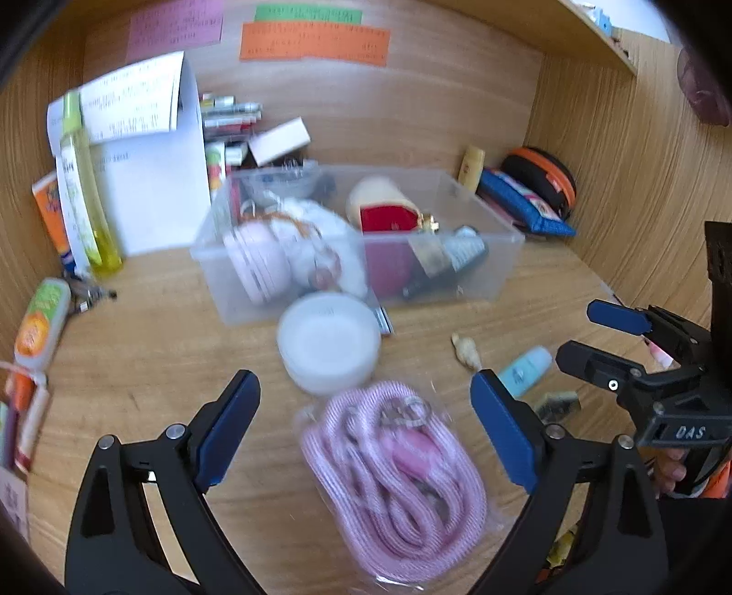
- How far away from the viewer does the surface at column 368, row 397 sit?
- 14.9 cm, roughly.
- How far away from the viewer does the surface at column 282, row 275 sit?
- 18.2 cm, roughly.
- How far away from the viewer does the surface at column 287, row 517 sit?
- 11.1 cm, roughly.
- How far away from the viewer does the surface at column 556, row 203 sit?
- 36.1 cm, roughly.
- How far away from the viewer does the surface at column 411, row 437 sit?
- 13.8 cm, roughly.
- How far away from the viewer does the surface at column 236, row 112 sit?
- 24.5 cm, roughly.
